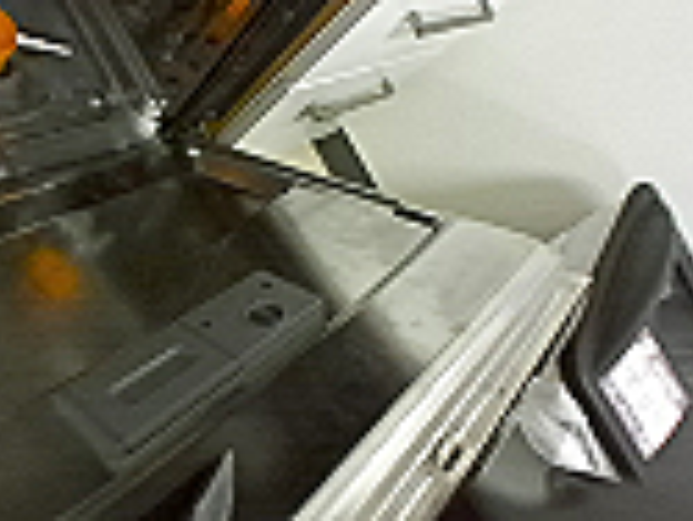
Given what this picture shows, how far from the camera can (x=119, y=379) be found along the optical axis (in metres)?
0.306

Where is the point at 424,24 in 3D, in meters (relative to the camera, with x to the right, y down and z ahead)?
(0.103, -0.319, 0.689)

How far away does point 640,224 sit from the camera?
68.0cm

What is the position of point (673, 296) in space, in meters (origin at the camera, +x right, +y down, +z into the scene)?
(0.416, 0.046, 0.679)

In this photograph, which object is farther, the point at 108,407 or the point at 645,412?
the point at 645,412

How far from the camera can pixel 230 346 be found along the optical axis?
0.332 m

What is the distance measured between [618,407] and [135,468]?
50.4 cm

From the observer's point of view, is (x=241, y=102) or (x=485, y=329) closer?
(x=485, y=329)

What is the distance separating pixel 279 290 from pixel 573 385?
36.2 cm

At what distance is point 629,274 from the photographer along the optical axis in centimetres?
63.5

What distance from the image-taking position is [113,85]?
0.666 meters

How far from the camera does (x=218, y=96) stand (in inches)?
26.49

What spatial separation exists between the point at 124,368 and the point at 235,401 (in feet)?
0.253

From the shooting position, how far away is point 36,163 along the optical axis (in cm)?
58.6

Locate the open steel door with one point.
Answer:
(252, 263)

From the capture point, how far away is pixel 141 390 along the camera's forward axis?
30.1cm

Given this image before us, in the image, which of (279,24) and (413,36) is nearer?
(279,24)

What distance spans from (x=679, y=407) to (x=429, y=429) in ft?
1.511
